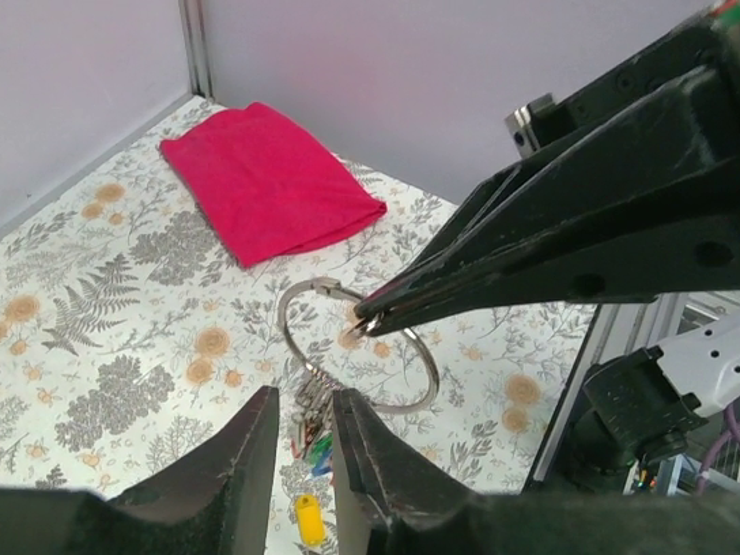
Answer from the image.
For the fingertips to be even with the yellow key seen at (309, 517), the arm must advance 0.105 m.
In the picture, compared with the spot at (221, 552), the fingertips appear higher.
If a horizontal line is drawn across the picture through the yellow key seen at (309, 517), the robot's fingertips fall above it.
